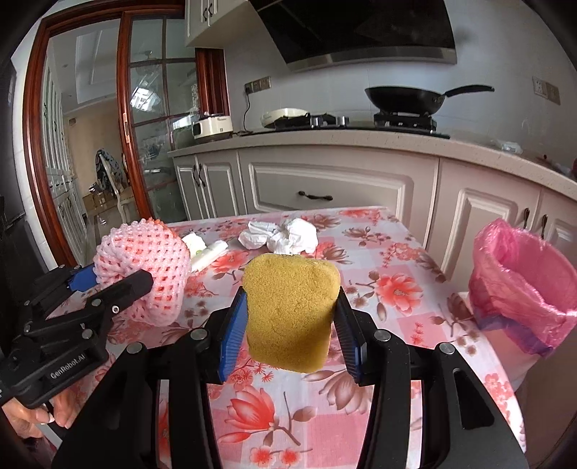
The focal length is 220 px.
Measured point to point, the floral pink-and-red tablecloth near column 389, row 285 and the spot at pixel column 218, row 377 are 11.6 inches apart.
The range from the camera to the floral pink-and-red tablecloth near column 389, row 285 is 11.9 inches.
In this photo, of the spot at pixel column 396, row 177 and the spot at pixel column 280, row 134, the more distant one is the spot at pixel column 280, row 134.
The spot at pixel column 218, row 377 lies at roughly 2.6 inches from the camera.
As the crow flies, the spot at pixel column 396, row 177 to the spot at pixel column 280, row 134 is 15.0 inches.
